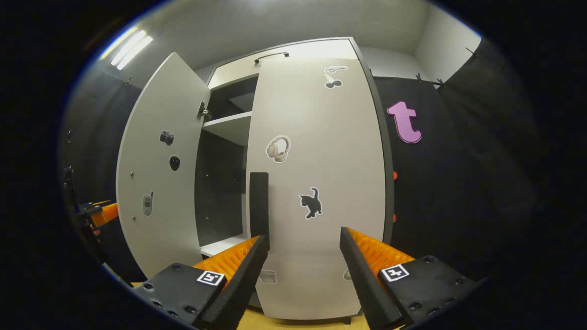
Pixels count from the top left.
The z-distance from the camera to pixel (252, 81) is 442 mm.
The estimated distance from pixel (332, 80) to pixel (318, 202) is 294 mm.
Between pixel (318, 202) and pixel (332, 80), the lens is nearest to pixel (318, 202).
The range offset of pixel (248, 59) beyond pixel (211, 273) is 372 mm.
